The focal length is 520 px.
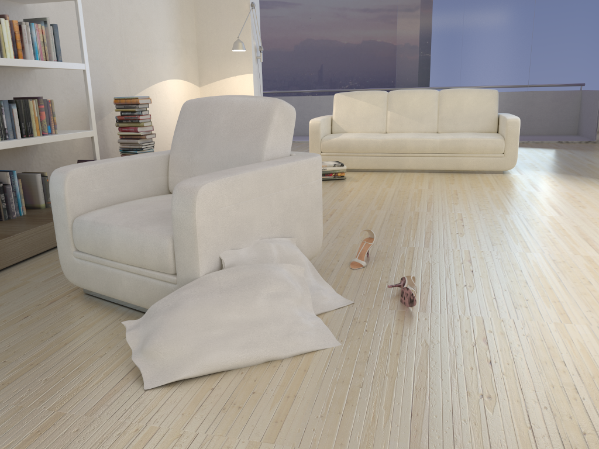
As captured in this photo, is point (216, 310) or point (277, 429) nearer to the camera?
point (277, 429)

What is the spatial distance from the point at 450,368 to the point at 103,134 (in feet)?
12.8

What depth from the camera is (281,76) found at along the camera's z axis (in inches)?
517

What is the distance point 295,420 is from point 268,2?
1265 centimetres

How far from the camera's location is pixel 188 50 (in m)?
6.14

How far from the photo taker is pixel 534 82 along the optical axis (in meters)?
7.87

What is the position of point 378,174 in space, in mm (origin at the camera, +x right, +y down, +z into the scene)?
(835, -527, 5466)

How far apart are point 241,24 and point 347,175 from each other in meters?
2.31

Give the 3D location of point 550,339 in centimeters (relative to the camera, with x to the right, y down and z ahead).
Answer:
(89, 41, 183)

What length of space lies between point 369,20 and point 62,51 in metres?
11.2

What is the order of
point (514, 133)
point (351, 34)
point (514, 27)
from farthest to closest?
point (351, 34), point (514, 27), point (514, 133)

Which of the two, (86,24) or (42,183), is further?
(86,24)

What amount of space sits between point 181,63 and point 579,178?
14.4 ft

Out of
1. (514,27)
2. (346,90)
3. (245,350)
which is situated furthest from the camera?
(346,90)

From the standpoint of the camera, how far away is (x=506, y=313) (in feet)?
6.75

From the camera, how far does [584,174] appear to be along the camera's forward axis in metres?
5.17

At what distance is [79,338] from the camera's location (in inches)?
76.1

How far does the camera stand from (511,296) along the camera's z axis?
7.29 feet

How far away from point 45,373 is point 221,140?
1.25m

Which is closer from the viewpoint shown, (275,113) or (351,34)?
(275,113)

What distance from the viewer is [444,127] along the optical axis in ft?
19.2

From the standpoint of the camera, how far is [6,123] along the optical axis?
3.08m

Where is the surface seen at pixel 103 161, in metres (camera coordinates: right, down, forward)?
(-0.91, -0.29, 2.40)
